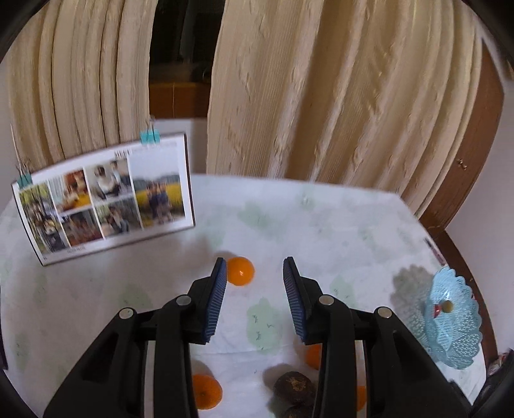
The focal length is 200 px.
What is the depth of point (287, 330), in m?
0.21
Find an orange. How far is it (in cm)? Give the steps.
Pixel: (240, 267)
Edge pixels: (240, 256), (241, 285)
Span in pixels = √((241 - 240)² + (285 - 256)²) = 29 px
Physical span ≈ 3.5 cm
Distance = focal length × physical span / span in pixels = 200 × 3.5 / 29 = 24.1 cm
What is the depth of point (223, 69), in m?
0.39
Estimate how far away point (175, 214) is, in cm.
27.7
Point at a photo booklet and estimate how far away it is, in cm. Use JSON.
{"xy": [108, 198], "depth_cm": 21.2}
